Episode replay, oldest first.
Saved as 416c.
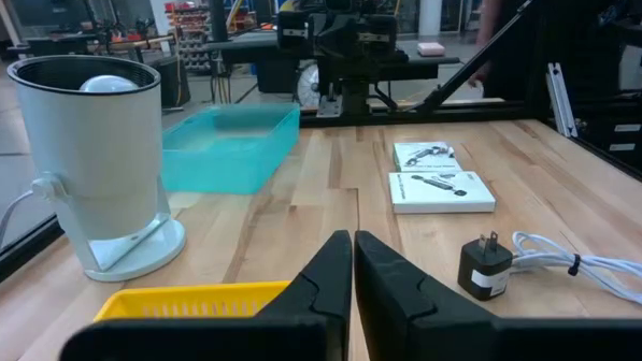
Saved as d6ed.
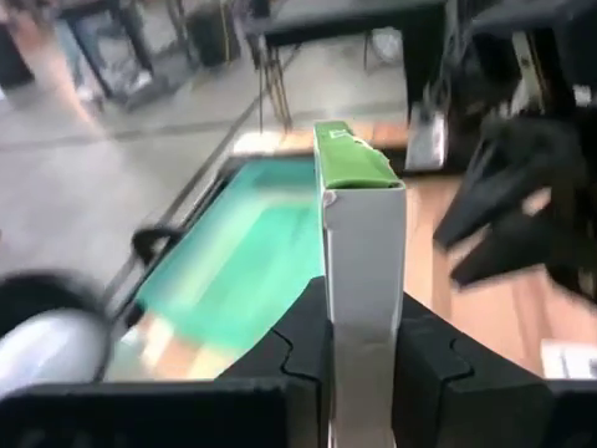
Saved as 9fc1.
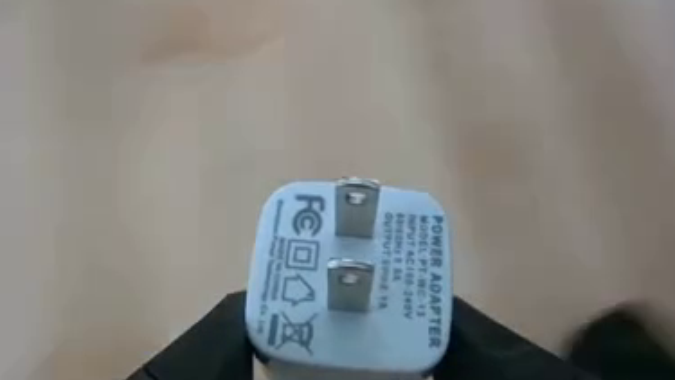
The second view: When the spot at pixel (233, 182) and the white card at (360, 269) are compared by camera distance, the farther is the spot at pixel (233, 182).
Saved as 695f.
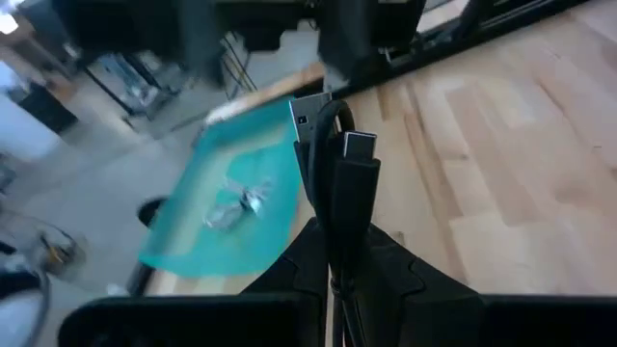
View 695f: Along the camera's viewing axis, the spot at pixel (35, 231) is 300.0 centimetres out.
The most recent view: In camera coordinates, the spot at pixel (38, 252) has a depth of 270.4 centimetres.
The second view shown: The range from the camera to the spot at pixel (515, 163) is 19.7 centimetres.
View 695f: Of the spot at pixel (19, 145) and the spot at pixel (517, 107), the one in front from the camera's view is the spot at pixel (517, 107).
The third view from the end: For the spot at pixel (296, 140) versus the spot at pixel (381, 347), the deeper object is the spot at pixel (296, 140).
